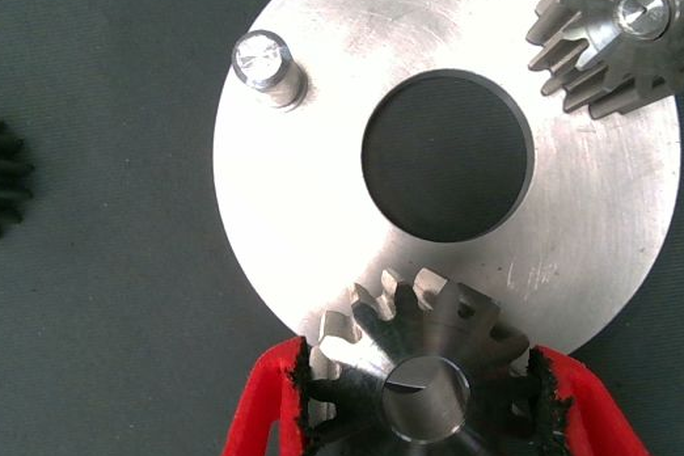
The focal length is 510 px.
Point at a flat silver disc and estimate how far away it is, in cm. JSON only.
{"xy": [595, 233], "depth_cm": 14.7}
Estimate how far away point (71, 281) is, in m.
0.154
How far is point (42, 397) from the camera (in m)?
0.155
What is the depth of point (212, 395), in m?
0.155
